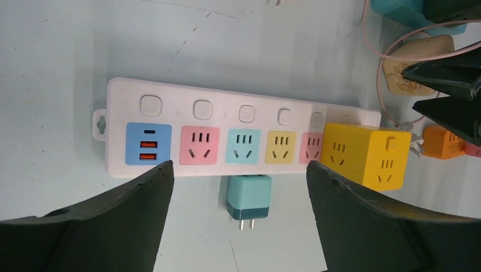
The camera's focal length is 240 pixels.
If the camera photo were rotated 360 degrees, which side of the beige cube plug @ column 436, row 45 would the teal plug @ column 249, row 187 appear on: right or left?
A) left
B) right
A)

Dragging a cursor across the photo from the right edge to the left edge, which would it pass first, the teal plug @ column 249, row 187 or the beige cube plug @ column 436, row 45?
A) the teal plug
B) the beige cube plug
B)

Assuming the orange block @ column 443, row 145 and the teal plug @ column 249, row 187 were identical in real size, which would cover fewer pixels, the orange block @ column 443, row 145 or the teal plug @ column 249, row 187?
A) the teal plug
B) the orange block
B)

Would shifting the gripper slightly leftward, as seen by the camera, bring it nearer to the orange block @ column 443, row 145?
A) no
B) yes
A)

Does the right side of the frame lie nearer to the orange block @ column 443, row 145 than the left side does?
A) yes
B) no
A)

